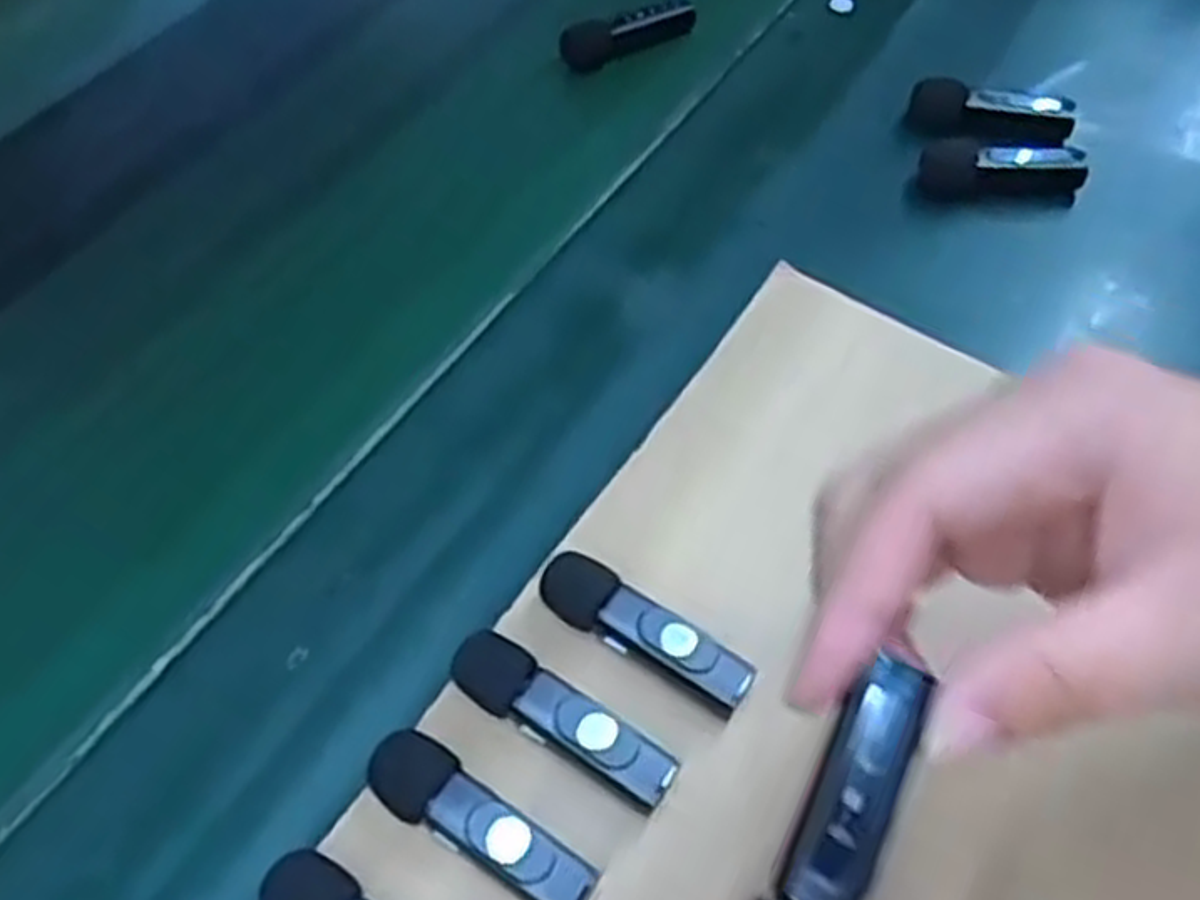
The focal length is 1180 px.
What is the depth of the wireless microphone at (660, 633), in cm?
33.1
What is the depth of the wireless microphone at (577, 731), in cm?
31.4
